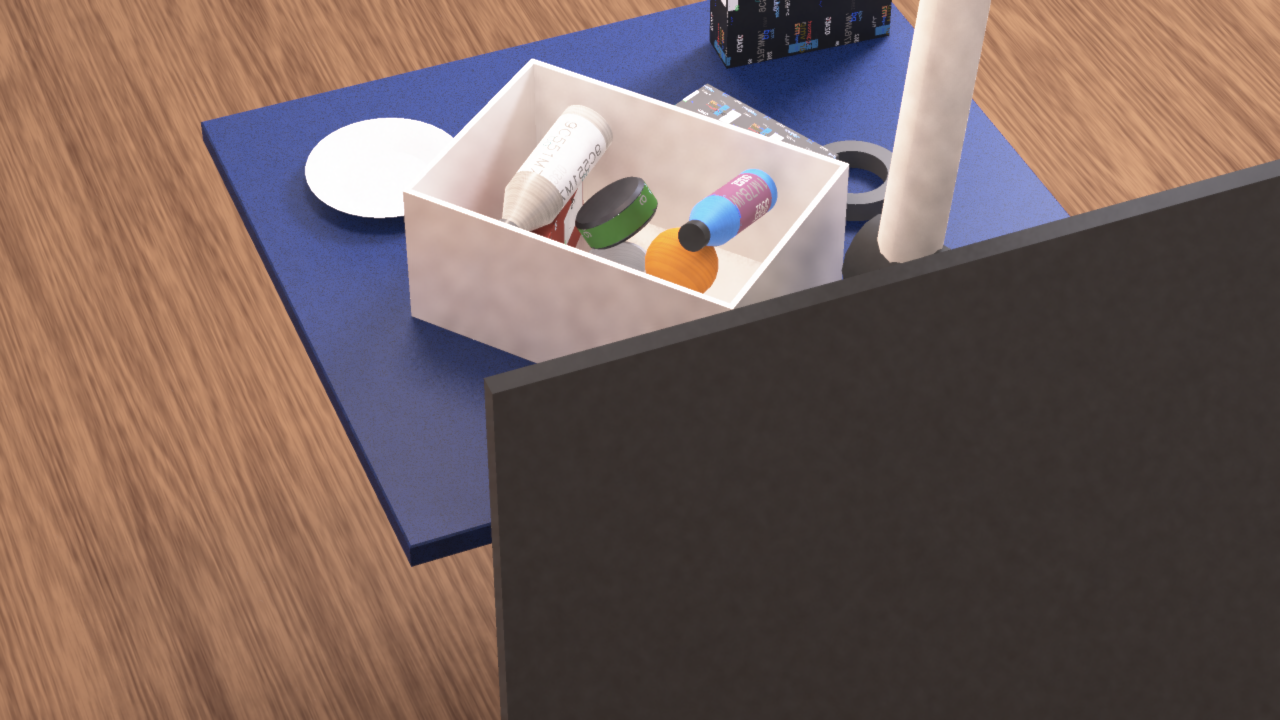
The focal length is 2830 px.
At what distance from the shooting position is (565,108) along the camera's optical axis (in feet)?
10.077

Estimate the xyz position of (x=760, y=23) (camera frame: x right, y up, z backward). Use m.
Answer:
(0.141, 0.392, -3.303)

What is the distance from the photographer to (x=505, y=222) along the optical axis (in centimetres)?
290.5

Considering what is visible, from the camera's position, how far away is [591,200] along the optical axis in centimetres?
295.9

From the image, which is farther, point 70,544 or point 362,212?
point 70,544

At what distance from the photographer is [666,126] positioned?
3012 mm

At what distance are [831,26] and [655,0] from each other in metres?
1.489

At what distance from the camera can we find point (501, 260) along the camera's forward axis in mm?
2880

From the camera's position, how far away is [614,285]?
2.818m

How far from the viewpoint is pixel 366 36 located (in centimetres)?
472.4

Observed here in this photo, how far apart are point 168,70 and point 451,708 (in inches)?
58.06

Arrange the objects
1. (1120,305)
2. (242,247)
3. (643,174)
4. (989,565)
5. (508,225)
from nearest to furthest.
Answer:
1. (1120,305)
2. (989,565)
3. (508,225)
4. (643,174)
5. (242,247)

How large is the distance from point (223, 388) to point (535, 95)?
116.1cm

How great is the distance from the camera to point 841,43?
3.363 metres

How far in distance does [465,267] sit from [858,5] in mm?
686

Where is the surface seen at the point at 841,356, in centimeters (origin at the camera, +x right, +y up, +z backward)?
(16.8, 0.3, -235.6)

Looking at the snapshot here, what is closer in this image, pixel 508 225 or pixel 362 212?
pixel 508 225
